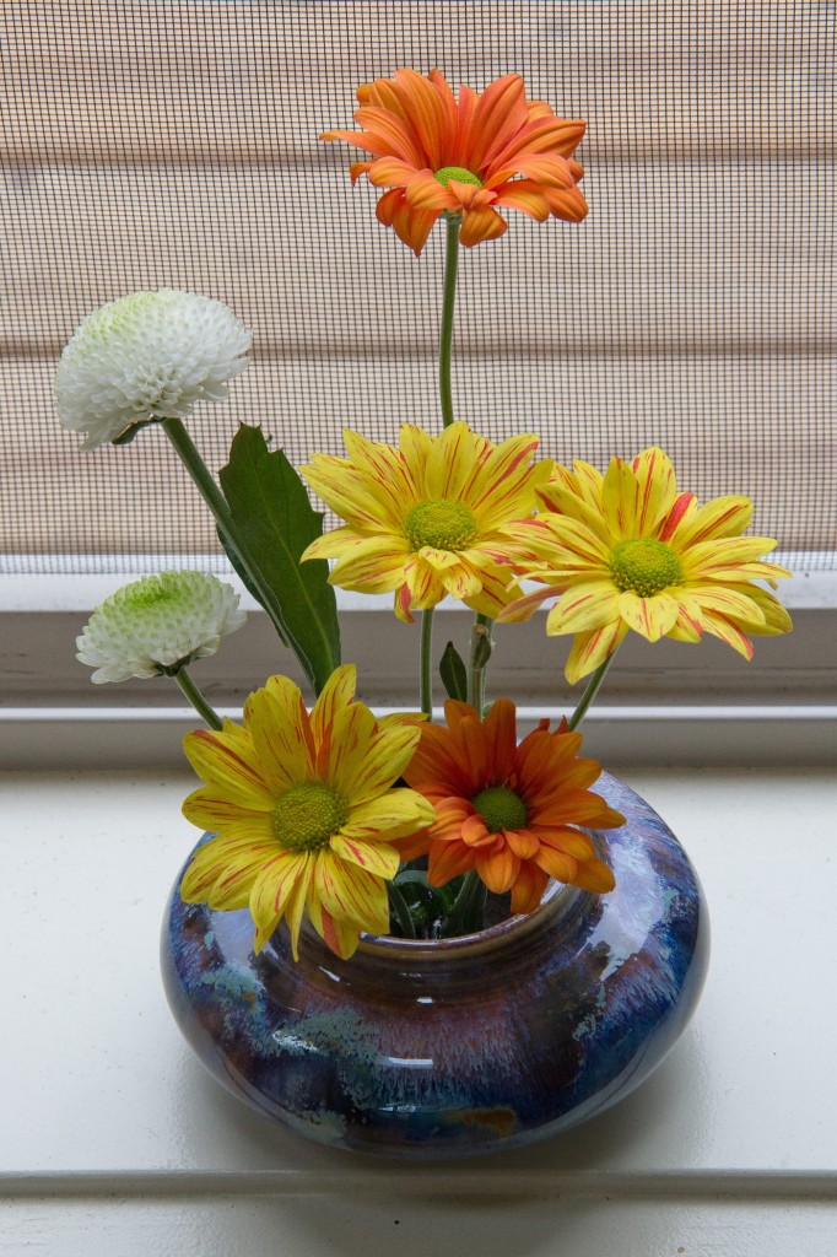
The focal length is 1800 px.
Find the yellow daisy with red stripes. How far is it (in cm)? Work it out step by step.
Pixel: (646, 564)
Edges: (533, 543), (775, 586)
Size in the image = √((775 - 533)² + (586 - 543)²) = 246 px
Physical size ≈ 5.6 cm
Distance = focal length × physical size / size in the image = 1800 × 5.6 / 246 = 41.0 cm
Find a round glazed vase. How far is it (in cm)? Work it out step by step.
Pixel: (453, 1008)
Edges: (200, 1053), (705, 963)
Size in the image = √((705 - 200)² + (1053 - 963)²) = 513 px
Physical size ≈ 13.6 cm
Distance = focal length × physical size / size in the image = 1800 × 13.6 / 513 = 47.7 cm
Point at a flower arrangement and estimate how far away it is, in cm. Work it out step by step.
Pixel: (421, 546)
Edges: (397, 931), (415, 75)
Size in the image = √((415 - 397)² + (931 - 75)²) = 856 px
Physical size ≈ 20.4 cm
Distance = focal length × physical size / size in the image = 1800 × 20.4 / 856 = 42.9 cm
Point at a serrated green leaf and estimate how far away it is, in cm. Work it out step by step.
Pixel: (281, 550)
Edges: (242, 426), (327, 678)
Size in the image = √((327 - 242)² + (678 - 426)²) = 266 px
Physical size ≈ 6.9 cm
Distance = focal length × physical size / size in the image = 1800 × 6.9 / 266 = 46.7 cm
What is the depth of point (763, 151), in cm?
61.2
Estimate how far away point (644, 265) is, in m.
0.633
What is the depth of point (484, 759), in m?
0.450
